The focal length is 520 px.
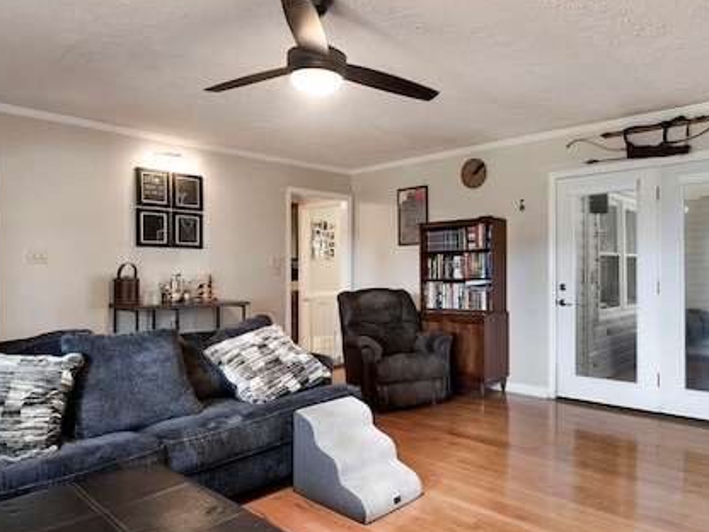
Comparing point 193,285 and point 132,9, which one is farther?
point 193,285

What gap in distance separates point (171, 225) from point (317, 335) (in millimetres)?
2504

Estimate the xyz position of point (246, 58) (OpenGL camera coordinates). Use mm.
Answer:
(-619, 1220, -3168)

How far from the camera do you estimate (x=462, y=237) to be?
511cm

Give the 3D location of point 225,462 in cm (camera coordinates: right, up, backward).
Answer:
(-61, -96, -266)

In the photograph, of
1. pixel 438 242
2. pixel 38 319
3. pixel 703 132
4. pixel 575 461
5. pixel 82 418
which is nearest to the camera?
pixel 82 418

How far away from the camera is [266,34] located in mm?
2836

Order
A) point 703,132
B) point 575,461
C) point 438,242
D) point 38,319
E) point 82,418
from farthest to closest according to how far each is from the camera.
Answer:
1. point 438,242
2. point 38,319
3. point 703,132
4. point 575,461
5. point 82,418

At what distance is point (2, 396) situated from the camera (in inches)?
93.8

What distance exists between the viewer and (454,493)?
2.74m

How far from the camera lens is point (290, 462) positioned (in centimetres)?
294

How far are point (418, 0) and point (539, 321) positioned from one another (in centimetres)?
324

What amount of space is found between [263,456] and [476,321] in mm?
2537

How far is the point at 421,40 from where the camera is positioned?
2.79 m

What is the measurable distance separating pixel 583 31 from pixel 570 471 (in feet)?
8.07

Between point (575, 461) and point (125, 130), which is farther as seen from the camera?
point (125, 130)

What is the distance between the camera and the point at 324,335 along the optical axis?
692cm

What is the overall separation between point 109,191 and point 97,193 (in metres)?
0.10

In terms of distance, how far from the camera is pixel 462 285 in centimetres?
508

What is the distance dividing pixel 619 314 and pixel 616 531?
7.75 feet

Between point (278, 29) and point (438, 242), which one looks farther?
point (438, 242)

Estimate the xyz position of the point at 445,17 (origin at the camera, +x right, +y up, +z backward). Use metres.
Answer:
(0.46, 1.22, -2.53)

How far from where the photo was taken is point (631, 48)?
276 centimetres
